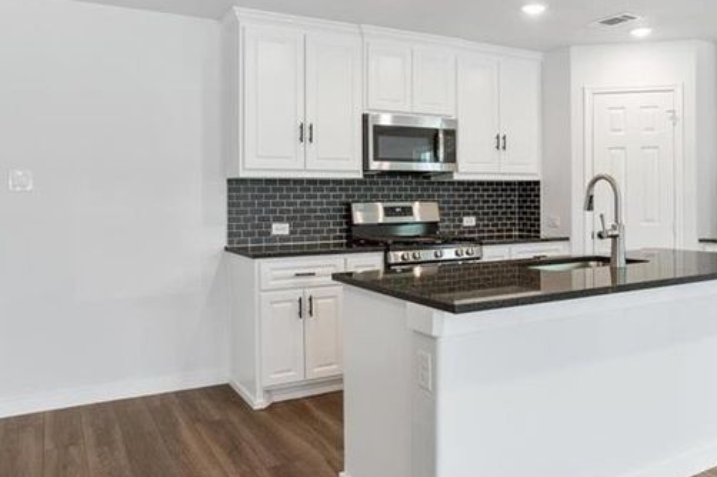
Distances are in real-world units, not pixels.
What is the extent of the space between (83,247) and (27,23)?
1.36 m

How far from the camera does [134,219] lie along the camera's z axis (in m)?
4.29

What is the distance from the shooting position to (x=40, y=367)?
4116 millimetres

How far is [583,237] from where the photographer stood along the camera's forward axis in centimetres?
497

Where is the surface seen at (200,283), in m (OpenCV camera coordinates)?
(-1.03, 0.29, 4.50)

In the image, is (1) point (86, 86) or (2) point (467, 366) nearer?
(2) point (467, 366)

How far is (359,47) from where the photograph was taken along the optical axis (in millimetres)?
4525

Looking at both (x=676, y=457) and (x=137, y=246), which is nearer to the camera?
(x=676, y=457)

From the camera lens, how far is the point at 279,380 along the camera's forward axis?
407cm

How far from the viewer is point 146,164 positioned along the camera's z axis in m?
4.31

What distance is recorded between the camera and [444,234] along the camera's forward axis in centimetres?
526

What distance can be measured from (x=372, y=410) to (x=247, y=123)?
221 centimetres

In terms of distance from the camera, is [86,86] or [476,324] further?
[86,86]

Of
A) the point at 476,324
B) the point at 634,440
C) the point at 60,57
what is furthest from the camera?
the point at 60,57

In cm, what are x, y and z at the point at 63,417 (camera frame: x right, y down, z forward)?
(-166, 101, 398)

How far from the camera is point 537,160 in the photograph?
532cm

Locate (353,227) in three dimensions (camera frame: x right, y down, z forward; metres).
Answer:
(-0.02, -0.09, 4.88)

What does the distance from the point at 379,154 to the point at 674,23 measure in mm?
2219

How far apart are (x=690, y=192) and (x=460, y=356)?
10.9ft

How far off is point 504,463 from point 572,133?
333 cm

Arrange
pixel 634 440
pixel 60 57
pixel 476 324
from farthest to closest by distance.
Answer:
1. pixel 60 57
2. pixel 634 440
3. pixel 476 324

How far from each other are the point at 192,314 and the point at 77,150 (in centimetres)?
125

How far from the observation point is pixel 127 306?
14.1 ft
